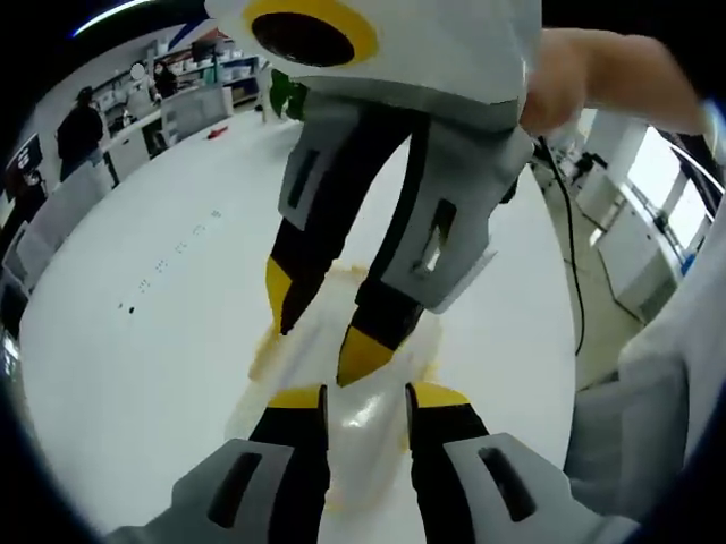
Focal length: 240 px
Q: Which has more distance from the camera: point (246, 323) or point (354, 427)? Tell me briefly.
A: Point (246, 323), I'd say.
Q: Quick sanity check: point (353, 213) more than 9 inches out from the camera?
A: No.
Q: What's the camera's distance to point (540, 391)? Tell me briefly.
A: Roughly 8.1 inches from the viewpoint.
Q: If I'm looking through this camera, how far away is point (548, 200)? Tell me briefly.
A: Roughly 94.1 inches from the viewpoint.
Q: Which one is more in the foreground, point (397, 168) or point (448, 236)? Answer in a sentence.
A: I'd say point (448, 236).
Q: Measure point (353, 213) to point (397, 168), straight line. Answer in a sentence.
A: My estimate is 16.3 inches.
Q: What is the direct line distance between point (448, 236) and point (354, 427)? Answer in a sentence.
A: I get 7.4 inches.
